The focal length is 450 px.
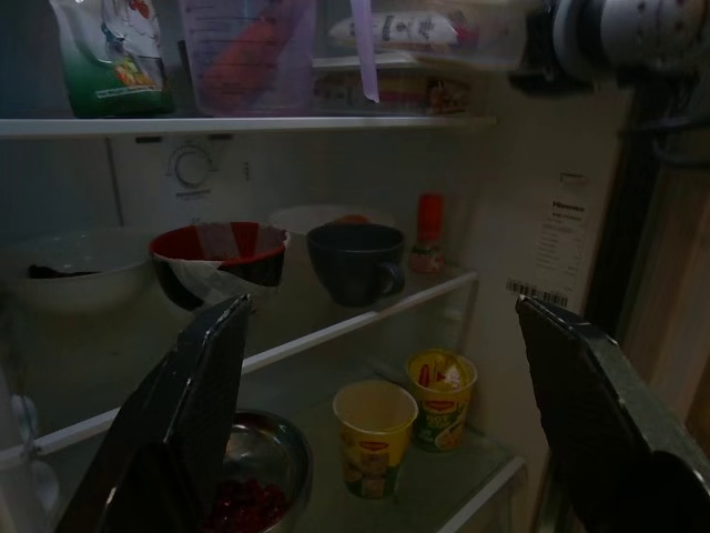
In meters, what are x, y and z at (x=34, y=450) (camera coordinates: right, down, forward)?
(-0.191, 0.114, 0.260)

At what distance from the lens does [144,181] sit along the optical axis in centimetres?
52.5

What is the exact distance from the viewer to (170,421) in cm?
6.6

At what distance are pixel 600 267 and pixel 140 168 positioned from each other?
1.680ft

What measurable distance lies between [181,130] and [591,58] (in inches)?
10.46

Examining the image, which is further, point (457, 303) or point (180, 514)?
point (457, 303)

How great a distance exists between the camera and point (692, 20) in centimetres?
23.4

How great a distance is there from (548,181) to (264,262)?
0.959ft

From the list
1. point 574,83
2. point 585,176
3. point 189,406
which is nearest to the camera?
point 189,406

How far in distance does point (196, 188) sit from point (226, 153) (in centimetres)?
6.0

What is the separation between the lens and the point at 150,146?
52.1 cm

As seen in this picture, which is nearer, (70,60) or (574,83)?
(70,60)

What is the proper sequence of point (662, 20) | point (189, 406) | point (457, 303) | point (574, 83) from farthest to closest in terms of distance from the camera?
point (457, 303) > point (574, 83) > point (662, 20) > point (189, 406)

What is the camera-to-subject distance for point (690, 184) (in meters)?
0.365

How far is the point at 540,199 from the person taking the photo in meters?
0.456

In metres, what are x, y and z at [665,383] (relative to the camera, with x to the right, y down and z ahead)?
(0.288, 0.116, 0.406)

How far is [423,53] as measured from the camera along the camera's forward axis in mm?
349

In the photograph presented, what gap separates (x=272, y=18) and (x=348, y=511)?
453mm

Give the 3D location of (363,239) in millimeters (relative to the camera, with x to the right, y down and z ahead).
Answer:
(7, -21, 467)

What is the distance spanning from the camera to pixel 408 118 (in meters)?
0.391

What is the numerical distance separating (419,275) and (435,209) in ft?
0.256

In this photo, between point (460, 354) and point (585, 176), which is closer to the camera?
point (585, 176)

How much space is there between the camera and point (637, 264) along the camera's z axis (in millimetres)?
406
